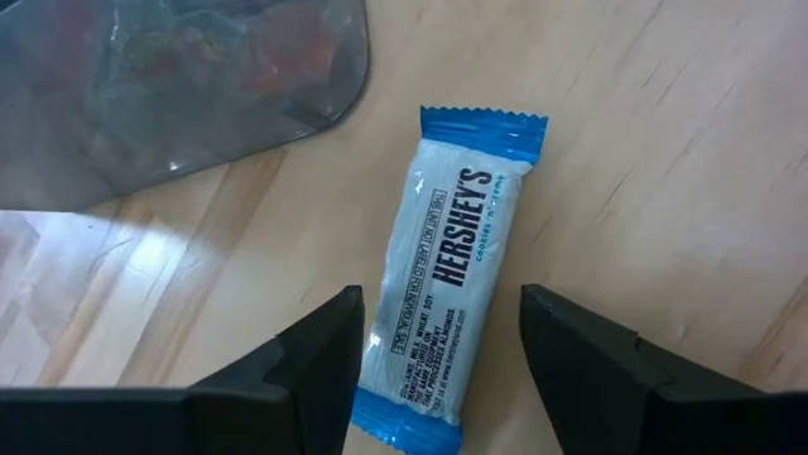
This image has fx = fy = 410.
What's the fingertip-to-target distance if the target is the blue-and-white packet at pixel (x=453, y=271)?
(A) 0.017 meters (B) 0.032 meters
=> A
